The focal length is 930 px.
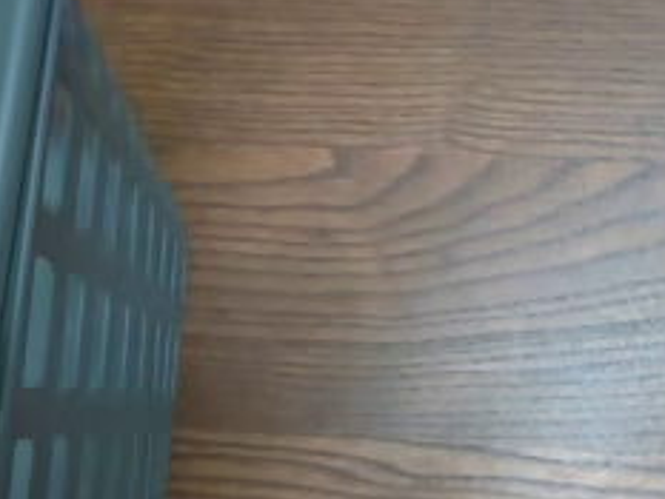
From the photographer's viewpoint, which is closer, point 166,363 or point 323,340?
point 166,363

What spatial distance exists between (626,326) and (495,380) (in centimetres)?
5.7

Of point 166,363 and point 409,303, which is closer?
point 166,363

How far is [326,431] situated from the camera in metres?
0.38

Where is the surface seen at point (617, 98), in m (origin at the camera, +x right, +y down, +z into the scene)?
(0.119, -0.062, 0.396)

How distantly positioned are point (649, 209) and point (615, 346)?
0.06 m

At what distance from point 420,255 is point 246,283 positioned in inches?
2.93

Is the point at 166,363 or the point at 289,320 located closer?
the point at 166,363

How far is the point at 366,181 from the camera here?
1.309 feet

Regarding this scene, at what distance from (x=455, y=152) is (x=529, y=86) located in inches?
1.65

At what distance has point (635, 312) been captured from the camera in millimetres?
379

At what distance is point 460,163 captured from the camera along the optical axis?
1.301ft

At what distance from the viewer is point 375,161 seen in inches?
15.75

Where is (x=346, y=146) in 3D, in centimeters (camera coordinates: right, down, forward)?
(0.6, -4.3, 40.3)

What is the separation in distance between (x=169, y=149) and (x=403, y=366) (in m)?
0.14

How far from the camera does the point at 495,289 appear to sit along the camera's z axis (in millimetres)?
385

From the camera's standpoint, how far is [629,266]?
38.2cm

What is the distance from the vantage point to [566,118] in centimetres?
39.6

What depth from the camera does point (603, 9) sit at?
1.325ft

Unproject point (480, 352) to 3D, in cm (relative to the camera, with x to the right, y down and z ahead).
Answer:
(6.1, 4.3, 38.1)

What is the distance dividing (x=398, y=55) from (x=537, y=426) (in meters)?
0.17
